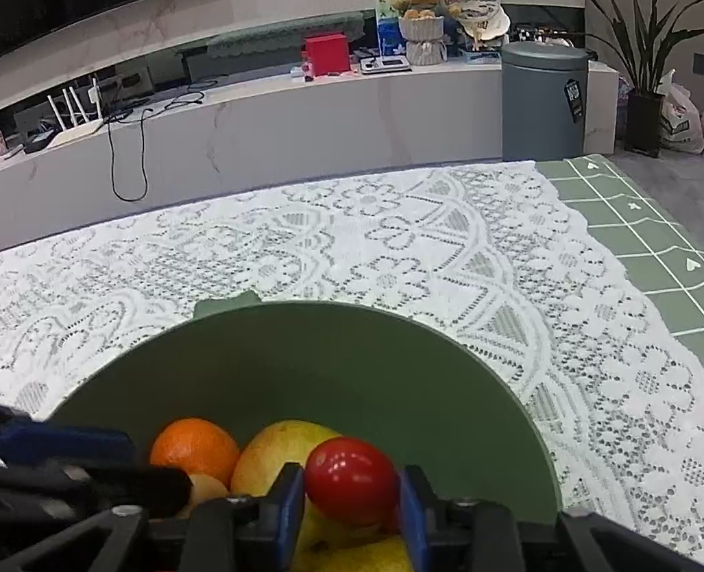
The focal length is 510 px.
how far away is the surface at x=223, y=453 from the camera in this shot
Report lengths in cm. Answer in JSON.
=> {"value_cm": 20.3}
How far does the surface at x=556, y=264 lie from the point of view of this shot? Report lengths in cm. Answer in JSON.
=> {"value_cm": 36.6}
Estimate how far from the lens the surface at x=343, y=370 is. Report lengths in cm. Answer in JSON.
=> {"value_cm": 22.0}
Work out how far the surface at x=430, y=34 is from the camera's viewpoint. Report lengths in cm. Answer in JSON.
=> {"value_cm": 149.1}
